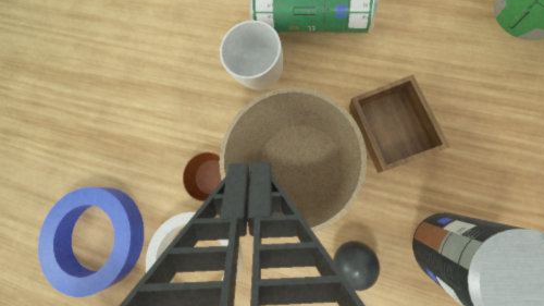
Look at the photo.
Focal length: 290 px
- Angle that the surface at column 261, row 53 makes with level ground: 0 deg
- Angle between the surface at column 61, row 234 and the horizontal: 90 deg
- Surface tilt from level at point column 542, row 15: 87 deg
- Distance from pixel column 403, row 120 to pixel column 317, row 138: 0.09 meters
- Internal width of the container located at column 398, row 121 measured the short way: 0.05 meters
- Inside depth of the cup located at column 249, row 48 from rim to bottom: 0.05 meters
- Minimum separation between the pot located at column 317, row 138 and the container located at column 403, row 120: 0.02 meters
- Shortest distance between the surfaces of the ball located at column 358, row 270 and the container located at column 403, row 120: 0.07 meters
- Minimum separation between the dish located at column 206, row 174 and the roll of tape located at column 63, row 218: 0.07 meters
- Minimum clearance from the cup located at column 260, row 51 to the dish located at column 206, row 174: 0.08 meters
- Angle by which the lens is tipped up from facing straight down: 13 deg
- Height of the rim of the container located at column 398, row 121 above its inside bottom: 0.03 meters
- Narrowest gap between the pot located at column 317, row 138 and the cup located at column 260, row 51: 0.04 meters
